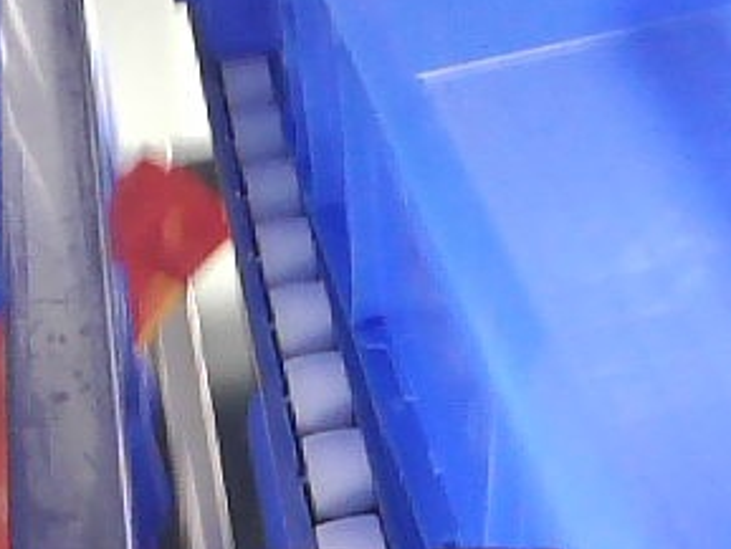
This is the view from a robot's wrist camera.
1. Give me the range from the camera to point (537, 8). Measure in meters.
0.537 metres.
2. depth from camera for point (550, 537)
Measure in meters.
0.236 metres.
3. Is point (577, 421) at a shallower depth than point (648, 234)?
Yep.
4. I'd like the distance from the camera to point (61, 497). Measure in meters.
0.426 metres.
